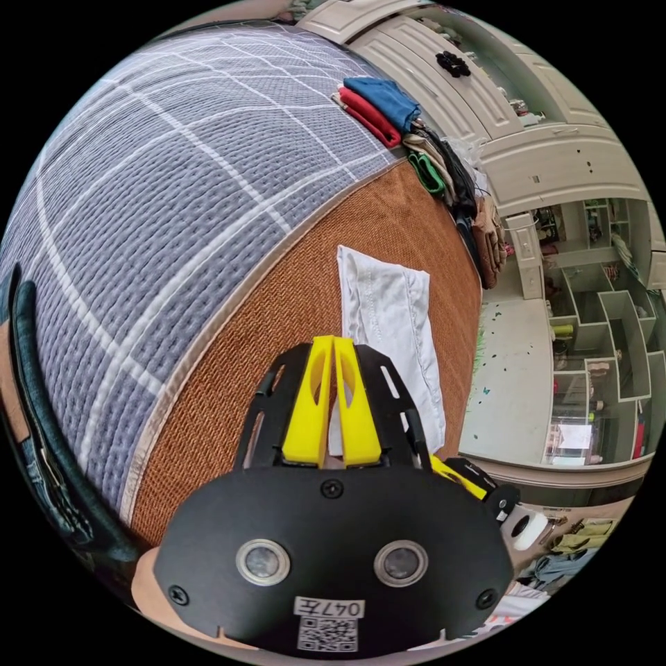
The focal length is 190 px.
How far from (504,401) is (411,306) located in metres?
1.822

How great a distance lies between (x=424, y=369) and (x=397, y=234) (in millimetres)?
308

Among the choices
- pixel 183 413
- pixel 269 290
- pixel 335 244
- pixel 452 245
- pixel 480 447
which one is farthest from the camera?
pixel 480 447

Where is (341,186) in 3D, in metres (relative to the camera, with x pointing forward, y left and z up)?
(0.307, -0.012, 0.290)

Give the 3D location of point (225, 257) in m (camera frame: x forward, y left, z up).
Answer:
(0.188, 0.124, 0.091)

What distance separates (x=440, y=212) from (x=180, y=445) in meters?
0.967

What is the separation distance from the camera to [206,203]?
169mm

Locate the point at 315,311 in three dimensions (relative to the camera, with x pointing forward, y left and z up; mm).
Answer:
(261, 28, 38)

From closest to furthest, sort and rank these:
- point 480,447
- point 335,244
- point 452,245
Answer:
point 335,244 < point 452,245 < point 480,447

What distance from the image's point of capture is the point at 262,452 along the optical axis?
60 millimetres

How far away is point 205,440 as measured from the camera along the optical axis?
0.161 meters

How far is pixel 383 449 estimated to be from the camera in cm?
6.4

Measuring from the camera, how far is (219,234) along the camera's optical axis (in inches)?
7.18

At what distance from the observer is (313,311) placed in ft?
0.848

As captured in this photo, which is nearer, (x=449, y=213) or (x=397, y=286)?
(x=397, y=286)

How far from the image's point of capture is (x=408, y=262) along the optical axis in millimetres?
423

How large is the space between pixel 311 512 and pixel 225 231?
0.258 m

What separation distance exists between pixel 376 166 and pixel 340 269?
392 millimetres

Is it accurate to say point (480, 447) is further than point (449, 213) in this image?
Yes

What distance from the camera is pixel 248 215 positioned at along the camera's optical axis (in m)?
0.203

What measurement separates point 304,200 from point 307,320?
0.631 feet

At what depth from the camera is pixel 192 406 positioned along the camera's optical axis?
15.9 centimetres
